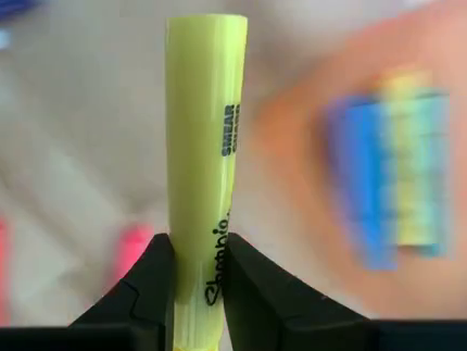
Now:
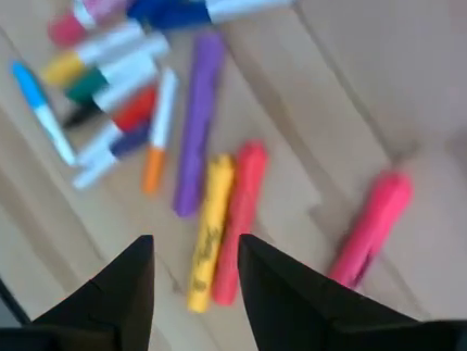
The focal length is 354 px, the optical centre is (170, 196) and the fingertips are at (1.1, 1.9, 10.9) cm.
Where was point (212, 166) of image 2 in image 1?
out of view
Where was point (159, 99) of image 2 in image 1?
out of view
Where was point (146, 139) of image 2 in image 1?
out of view
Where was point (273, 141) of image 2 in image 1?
[8, 212]
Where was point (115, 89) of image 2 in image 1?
out of view
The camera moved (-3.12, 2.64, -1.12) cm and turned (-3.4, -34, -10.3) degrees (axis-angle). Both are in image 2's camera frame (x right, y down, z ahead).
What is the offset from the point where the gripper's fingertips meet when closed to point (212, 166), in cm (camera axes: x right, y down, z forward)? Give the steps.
Match in image 1: out of view, so can't triangulate
Depth by eye ≈ 24.4 cm
Right of the camera = (x - centre x) × depth / focal length = (212 - 170) × 24.4 / 354 = 2.9 cm
Down from the camera = (y - centre y) × depth / focal length = (166 - 196) × 24.4 / 354 = -2.1 cm
From the fingertips = (right, down, depth) - fingertips = (2.9, -2.1, 24.4) - (1.1, 1.9, 10.9) = (1.8, -4.0, 13.5) cm
Is that point where the fingertips would close? no
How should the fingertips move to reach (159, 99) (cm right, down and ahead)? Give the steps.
Match in image 1: out of view, so can't triangulate
Depth by eye ≈ 24.0 cm
Right of the camera = (x - centre x) × depth / focal length = (159 - 170) × 24.0 / 354 = -0.7 cm
Down from the camera = (y - centre y) × depth / focal length = (99 - 196) × 24.0 / 354 = -6.6 cm
From the fingertips = (right, down, depth) - fingertips = (-0.7, -6.6, 24.0) - (1.1, 1.9, 10.9) = (-1.8, -8.5, 13.1) cm
Is that point where the fingertips would close? no
